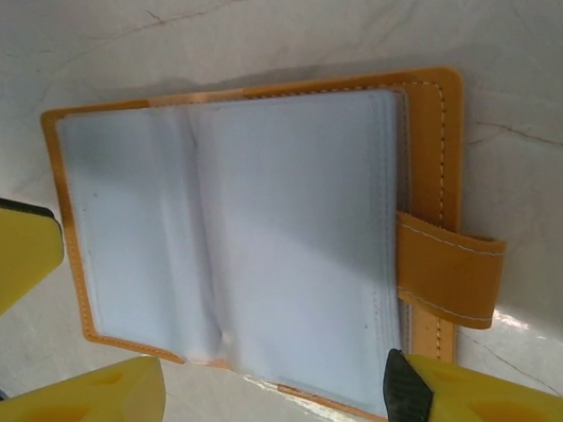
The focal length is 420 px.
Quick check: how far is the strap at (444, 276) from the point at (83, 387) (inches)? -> 3
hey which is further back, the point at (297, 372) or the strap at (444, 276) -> point at (297, 372)
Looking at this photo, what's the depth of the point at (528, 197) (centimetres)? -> 10
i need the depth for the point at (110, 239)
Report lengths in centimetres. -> 17
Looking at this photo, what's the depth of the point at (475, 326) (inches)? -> 4
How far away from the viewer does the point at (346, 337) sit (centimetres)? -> 12
